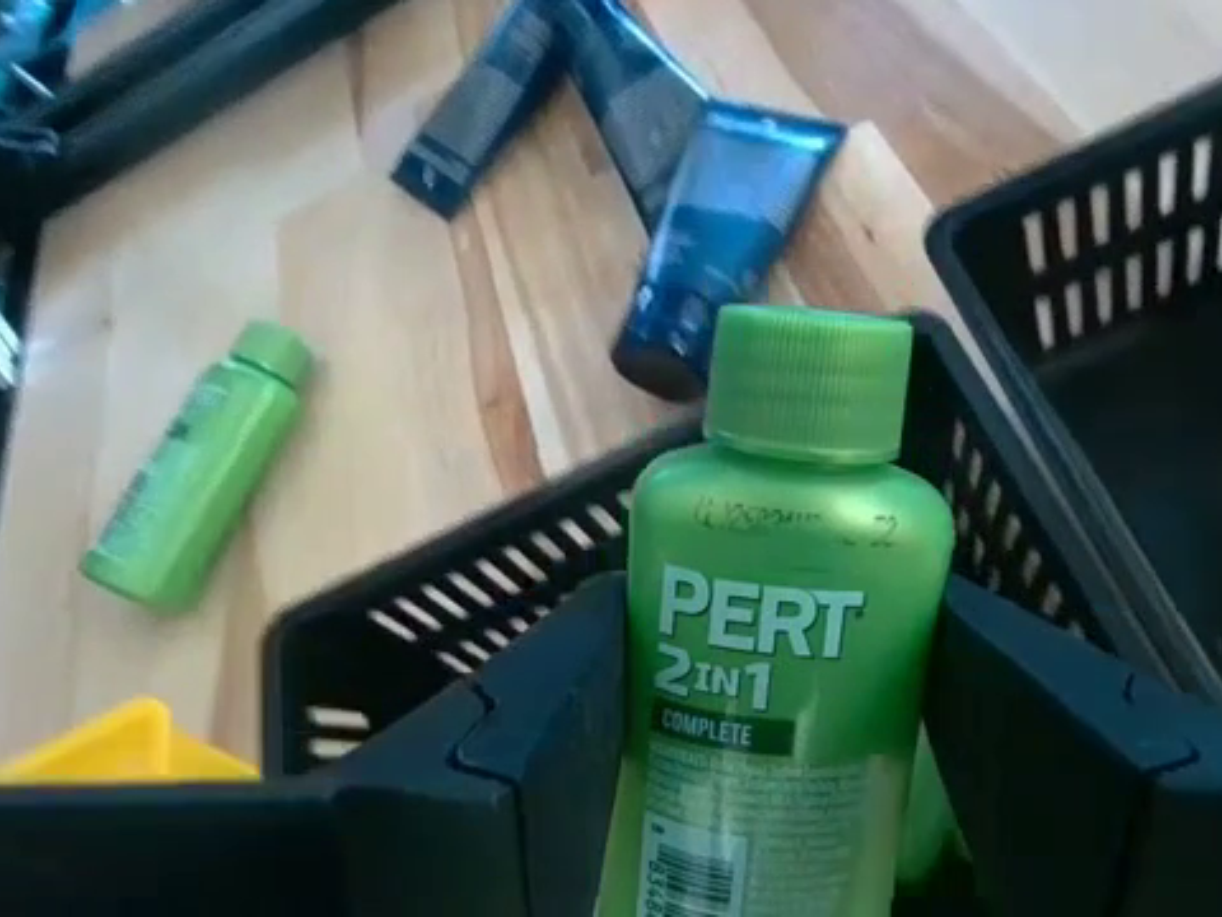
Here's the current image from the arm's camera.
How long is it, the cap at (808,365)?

about 2cm

